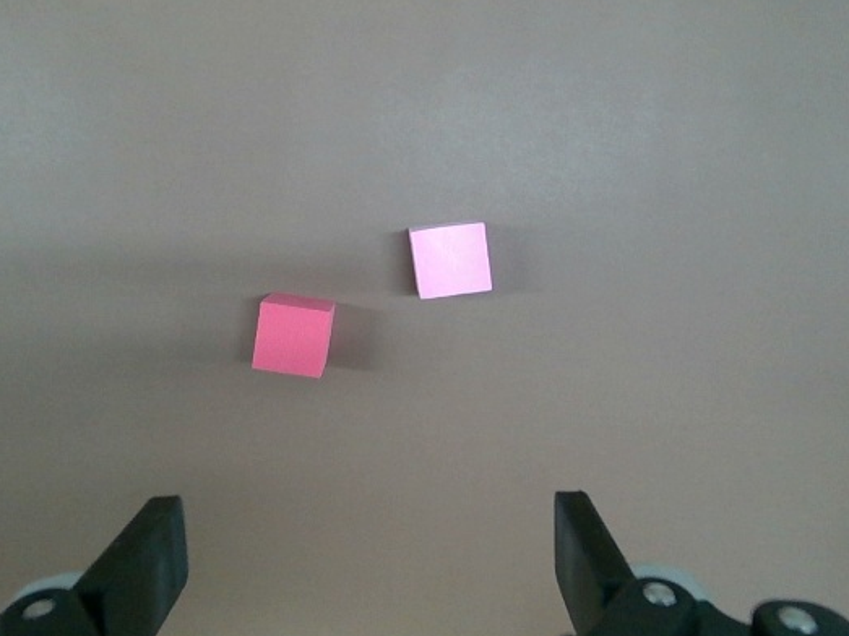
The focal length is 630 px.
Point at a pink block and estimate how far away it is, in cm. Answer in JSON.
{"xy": [291, 344], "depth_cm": 54.0}
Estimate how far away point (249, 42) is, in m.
0.565
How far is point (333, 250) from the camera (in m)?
0.591
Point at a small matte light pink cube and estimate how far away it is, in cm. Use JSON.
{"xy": [450, 253], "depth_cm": 53.4}
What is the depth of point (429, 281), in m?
0.536
